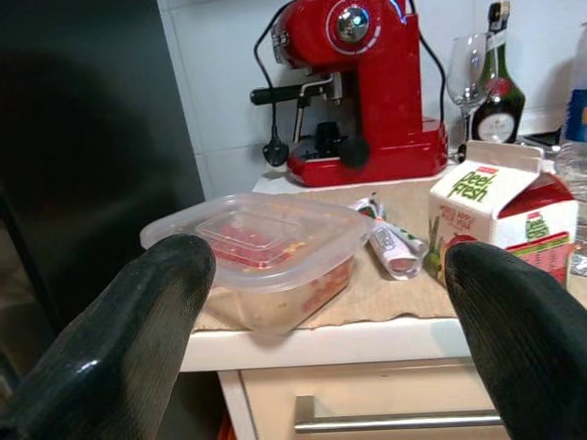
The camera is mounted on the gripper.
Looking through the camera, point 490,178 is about 9.9 inches away.
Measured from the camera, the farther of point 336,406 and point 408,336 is point 336,406.
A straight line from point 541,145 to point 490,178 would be 18.4 inches long.
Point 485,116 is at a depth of 24.9 inches.
